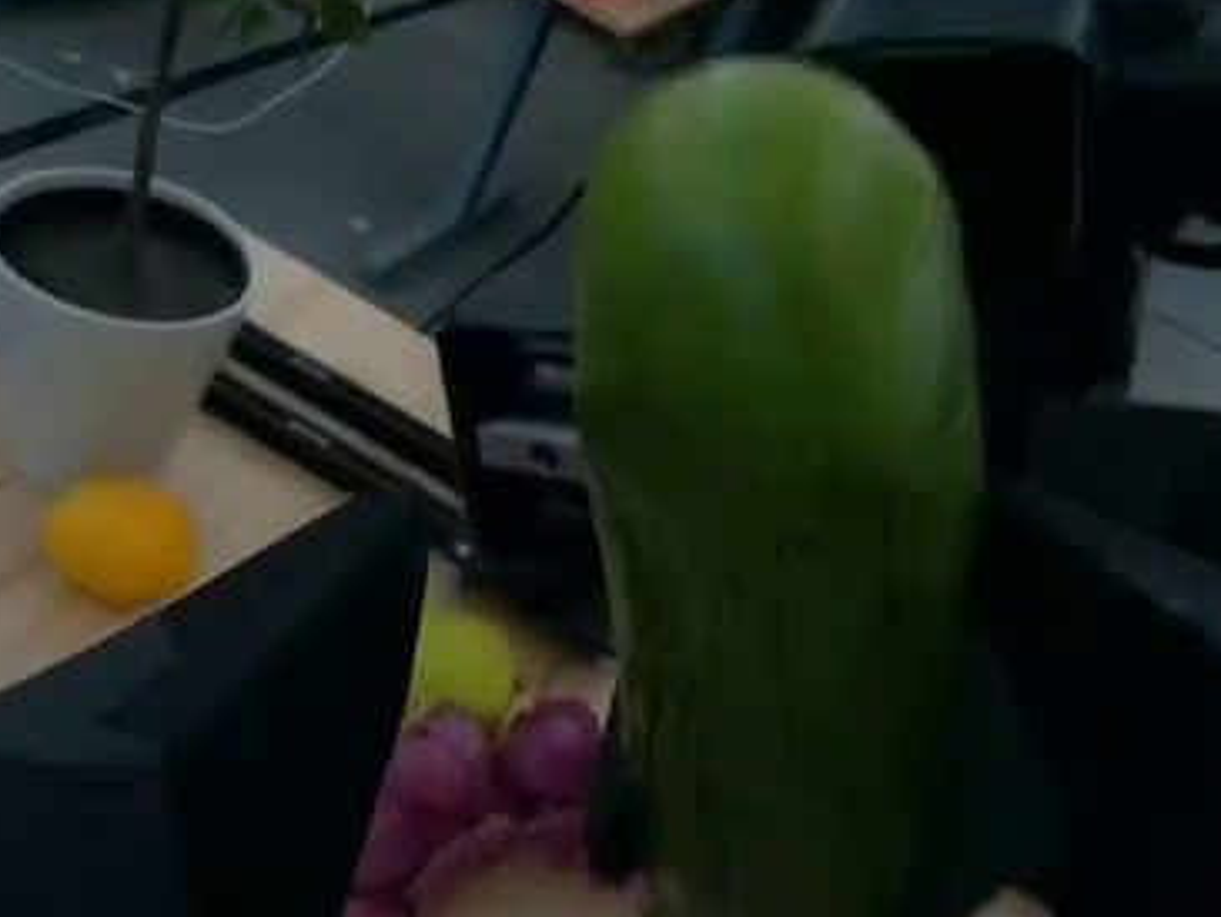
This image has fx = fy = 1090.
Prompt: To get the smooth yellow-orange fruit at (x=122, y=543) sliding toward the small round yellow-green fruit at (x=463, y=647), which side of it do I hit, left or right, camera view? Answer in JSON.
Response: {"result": "left"}

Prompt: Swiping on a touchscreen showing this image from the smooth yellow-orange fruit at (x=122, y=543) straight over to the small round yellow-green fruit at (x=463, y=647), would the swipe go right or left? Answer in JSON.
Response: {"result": "right"}

